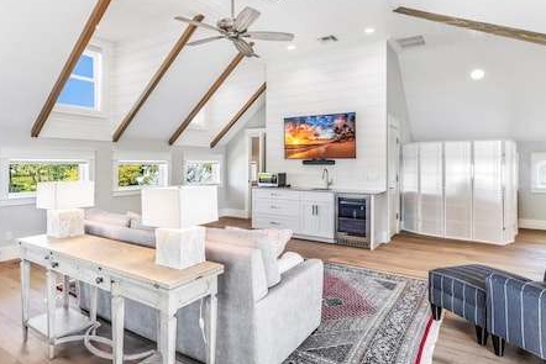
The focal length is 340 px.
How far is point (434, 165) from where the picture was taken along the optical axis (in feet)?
21.3

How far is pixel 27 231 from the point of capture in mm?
4873

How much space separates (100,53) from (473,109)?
22.4 feet

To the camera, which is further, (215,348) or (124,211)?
(124,211)

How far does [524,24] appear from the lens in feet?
11.8

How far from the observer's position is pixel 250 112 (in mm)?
8046

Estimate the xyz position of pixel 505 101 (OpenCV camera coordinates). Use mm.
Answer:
(4165, -1477, 6360)

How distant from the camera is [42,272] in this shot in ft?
13.6

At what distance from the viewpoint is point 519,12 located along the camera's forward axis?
335cm

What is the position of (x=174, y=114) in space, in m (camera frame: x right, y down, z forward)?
(-1.91, -1.33, 6.35)

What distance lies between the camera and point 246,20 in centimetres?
332

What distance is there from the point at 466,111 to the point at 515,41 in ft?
4.97

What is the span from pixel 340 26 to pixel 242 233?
13.3ft

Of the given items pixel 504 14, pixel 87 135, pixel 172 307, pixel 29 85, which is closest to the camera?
pixel 172 307

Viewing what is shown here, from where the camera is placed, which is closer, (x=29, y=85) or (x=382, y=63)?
(x=29, y=85)

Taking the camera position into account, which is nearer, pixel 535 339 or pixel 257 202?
pixel 535 339

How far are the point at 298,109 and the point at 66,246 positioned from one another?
4.94 m

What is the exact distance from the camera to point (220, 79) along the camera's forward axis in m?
6.28

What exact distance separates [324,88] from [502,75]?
2.97 meters

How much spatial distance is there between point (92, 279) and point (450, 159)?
609cm

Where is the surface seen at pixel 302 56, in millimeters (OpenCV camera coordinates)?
(535, -2430, 6390)

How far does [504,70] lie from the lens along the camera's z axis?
5.90 metres

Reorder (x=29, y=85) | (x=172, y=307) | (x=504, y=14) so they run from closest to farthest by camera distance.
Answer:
(x=172, y=307) → (x=504, y=14) → (x=29, y=85)
